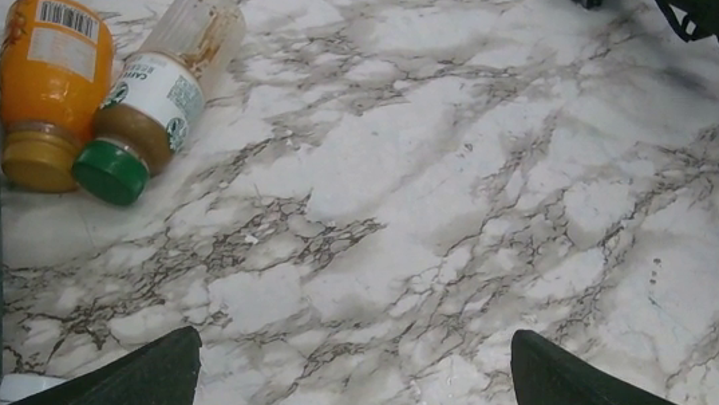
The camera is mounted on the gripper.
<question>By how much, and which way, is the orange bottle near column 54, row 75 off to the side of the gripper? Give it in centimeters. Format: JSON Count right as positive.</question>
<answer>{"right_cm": -18.7}</answer>
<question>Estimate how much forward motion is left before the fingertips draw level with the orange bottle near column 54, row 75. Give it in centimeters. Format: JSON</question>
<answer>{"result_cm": 21.1}</answer>
